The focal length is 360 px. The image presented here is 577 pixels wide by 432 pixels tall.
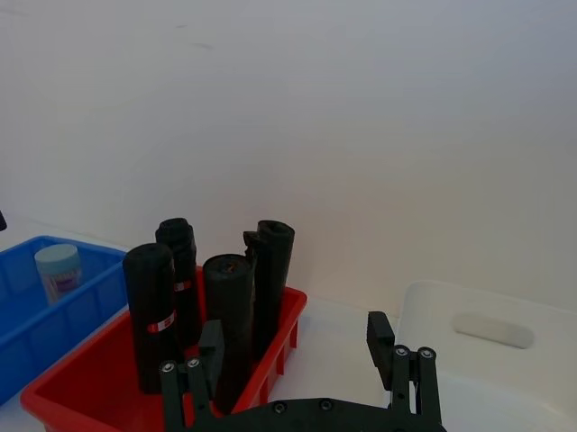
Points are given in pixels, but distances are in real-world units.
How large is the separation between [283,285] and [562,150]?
0.33m

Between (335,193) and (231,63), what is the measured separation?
0.22 meters

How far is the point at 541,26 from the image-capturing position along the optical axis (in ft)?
1.09

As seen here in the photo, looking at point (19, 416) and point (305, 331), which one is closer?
point (19, 416)

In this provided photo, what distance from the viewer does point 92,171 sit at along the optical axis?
638 mm

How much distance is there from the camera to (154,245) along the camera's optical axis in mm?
335

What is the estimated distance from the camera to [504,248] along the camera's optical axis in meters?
0.42

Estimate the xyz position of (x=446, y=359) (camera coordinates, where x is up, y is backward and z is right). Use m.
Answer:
(-0.167, -0.410, 0.186)

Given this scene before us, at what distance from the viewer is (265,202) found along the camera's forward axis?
1.738 ft

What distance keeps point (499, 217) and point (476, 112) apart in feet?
0.41

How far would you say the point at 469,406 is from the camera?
1.228 feet

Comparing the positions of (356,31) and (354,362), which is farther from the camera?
(354,362)

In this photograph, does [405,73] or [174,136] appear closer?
[405,73]

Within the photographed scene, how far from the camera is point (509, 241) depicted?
419 mm

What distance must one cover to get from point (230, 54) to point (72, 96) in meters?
0.31

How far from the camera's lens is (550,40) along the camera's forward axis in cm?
33.3

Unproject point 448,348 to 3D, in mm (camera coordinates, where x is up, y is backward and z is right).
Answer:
(-152, -404, 185)

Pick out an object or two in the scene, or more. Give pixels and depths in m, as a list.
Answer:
- rolls [151, 298]: 0.324 m
- swab jar [57, 271]: 0.463 m
- red tray [63, 388]: 0.318 m
